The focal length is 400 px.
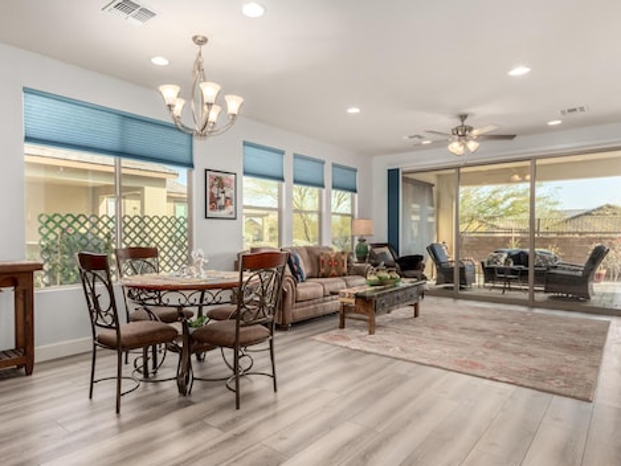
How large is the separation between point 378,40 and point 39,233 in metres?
3.34

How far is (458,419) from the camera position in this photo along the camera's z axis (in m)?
2.37

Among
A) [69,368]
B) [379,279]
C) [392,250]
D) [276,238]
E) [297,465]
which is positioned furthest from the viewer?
[392,250]

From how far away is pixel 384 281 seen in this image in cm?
494

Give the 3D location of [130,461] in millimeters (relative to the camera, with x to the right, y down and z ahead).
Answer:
(-857, 1085, 1825)

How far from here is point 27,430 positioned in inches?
82.3

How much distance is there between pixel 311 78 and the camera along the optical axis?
404 centimetres

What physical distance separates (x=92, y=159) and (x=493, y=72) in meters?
3.93

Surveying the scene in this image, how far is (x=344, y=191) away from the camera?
7307 millimetres

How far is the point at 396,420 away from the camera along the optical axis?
2.34 metres

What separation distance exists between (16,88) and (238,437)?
3298mm

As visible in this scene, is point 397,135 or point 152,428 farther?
point 397,135

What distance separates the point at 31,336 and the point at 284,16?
3039 mm

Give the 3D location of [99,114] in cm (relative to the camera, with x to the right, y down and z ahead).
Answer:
(-205, -115, 383)

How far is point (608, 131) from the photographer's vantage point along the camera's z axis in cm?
586

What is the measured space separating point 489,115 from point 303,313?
344 centimetres

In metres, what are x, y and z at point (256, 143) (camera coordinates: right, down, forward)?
(-0.75, -1.22, 5.51)

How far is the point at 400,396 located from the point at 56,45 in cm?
379

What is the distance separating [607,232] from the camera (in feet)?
19.5

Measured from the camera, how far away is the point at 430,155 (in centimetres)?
738

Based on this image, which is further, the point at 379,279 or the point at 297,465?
the point at 379,279

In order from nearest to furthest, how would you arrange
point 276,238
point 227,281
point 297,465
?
point 297,465 < point 227,281 < point 276,238

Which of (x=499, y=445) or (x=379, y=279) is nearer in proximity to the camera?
(x=499, y=445)
